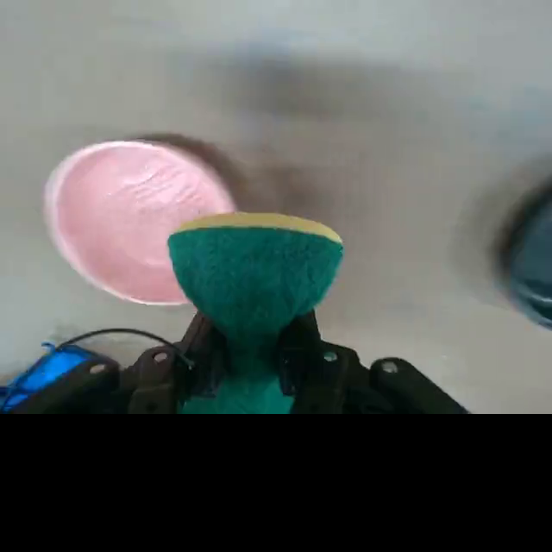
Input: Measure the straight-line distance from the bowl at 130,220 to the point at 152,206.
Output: about 2.4 cm
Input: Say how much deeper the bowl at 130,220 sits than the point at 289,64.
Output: about 4.1 cm
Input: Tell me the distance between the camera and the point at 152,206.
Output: about 26.6 cm
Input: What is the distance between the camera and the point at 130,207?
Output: about 26.6 cm
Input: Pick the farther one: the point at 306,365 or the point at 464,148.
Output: the point at 464,148
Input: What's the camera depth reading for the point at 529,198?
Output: about 26.7 cm
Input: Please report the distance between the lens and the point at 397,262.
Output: about 30.2 cm
